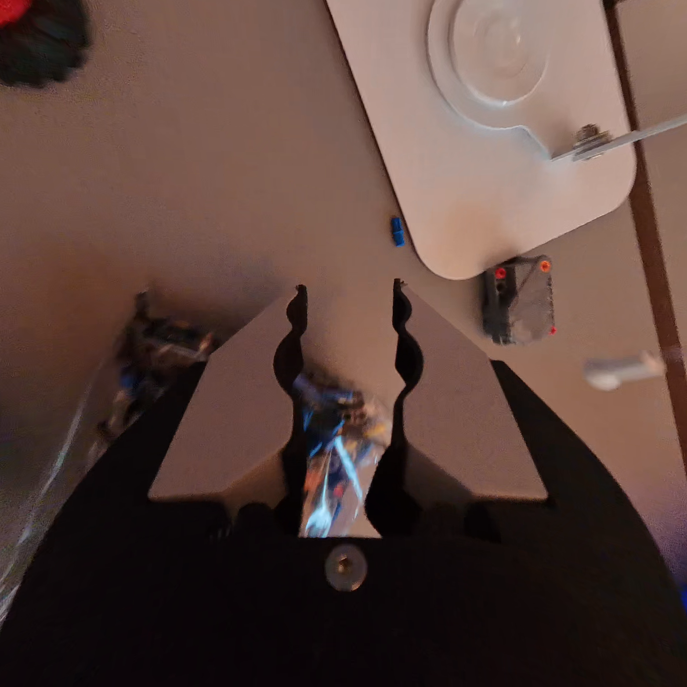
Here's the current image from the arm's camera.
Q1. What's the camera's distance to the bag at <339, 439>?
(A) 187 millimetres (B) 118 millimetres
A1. A

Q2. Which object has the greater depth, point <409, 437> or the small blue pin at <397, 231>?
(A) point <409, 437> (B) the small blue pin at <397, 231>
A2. B

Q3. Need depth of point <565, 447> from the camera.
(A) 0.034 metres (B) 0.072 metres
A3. B

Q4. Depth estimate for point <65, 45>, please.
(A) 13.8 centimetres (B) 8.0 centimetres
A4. A

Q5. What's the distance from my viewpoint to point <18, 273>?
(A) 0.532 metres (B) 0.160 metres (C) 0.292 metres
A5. B

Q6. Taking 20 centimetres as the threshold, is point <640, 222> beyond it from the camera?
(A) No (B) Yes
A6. B

